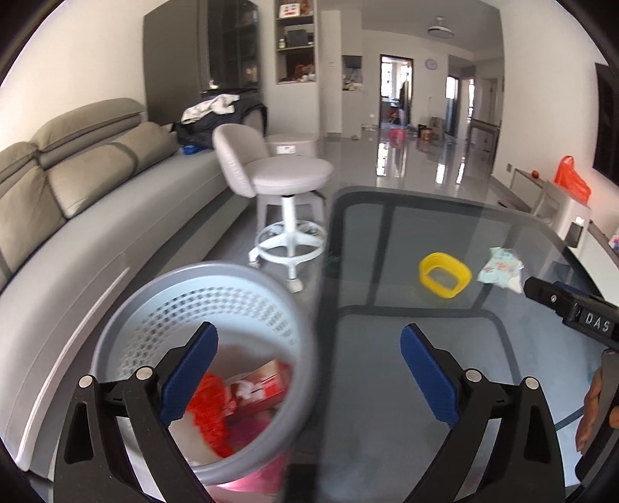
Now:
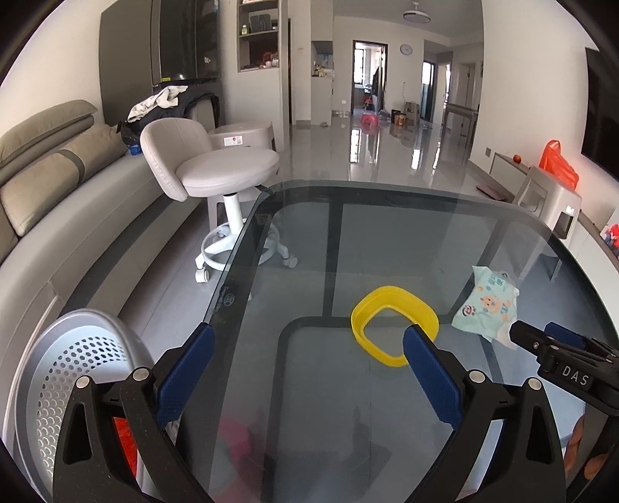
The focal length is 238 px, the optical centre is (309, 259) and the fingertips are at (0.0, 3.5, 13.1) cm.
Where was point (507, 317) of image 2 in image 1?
[513, 274]
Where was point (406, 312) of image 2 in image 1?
[451, 269]
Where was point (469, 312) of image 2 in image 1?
[489, 270]
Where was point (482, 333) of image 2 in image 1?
[498, 282]
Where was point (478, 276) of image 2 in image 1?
[493, 252]
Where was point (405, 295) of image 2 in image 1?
[450, 258]
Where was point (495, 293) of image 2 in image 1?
[505, 260]
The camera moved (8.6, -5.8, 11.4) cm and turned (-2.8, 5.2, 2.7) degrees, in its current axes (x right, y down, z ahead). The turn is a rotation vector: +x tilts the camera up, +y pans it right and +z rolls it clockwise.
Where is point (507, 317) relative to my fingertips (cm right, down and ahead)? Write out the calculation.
In image 1: (513, 274)
Lens distortion: too large to triangulate
Depth by eye ~ 16.1 cm
Right of the camera ~ 18.8 cm
Down from the camera ~ 5.5 cm
From the fingertips = (right, down, depth) - fingertips = (18.8, 5.5, 16.1) - (0.0, 3.5, 13.1) = (18.8, 2.0, 3.0) cm
If I closed now, would that point be between the fingertips? no
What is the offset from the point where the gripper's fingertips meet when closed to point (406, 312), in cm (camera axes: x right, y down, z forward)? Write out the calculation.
In image 1: (451, 269)
Lens distortion: large, but it mostly cancels out here
With the camera's turn undone = (451, 269) rotated by (2.8, -5.2, -2.7) degrees = (423, 251)
Disparity in y = 251 - 312 = -61 px
Pixels from centre = 251 - 259 = -8 px
Depth = (focal length * move down - pixels from centre * move ahead) / disparity = (238 * (-5.8) - (-8) * 11.4) / (-61) = (-1380.4 - (-91.2)) / (-61) = -1289.2 / (-61) = 21.1 cm
Right of the camera ~ 9.3 cm
Down from the camera ~ 5.1 cm
From the fingertips = (right, down, depth) - fingertips = (9.3, 5.1, 21.1) - (0.0, 3.5, 13.1) = (9.3, 1.6, 8.0) cm
If I closed now, would that point be between the fingertips? no
